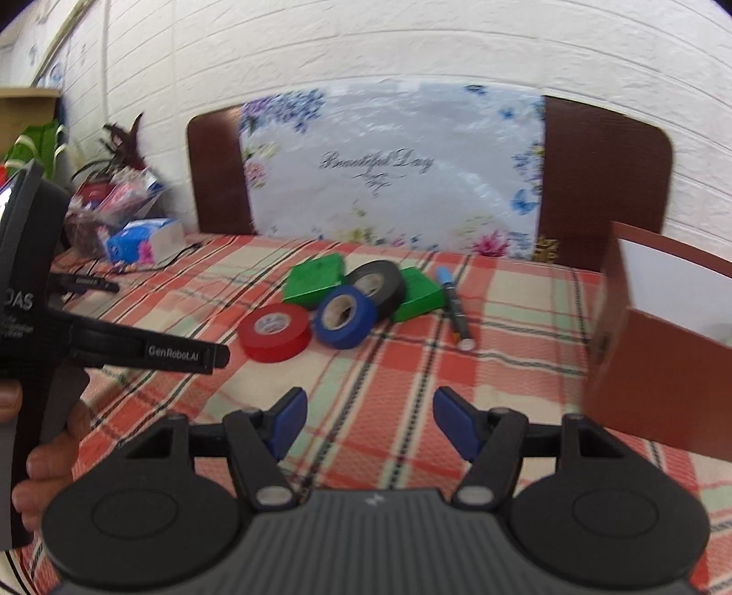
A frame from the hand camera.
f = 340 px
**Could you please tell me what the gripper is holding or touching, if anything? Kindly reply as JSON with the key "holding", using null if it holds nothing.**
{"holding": null}

**Which is the more faraway one, the black tape roll at column 377, row 286 or the spot at column 144, row 240?**
The spot at column 144, row 240

**If I'm looking through this camera, how far away is the brown open box at column 664, row 361?**
152 mm

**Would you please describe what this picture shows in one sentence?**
A black gripper faces a table with a plaid cloth, on which rolls of tape, green blocks, a marker and a brown box are set out, with a chair and a white brick wall behind.

**What is the distance between the brown open box at column 664, row 361 and the blue-capped marker at column 454, row 311, measured point to point?**
196 mm

**Depth estimate for pixel column 306, row 291, please.**
329 mm

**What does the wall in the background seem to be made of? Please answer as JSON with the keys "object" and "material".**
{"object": "wall", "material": "brick, painted white"}

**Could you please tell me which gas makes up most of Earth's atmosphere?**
Nitrogen makes up most of Earth's atmosphere.

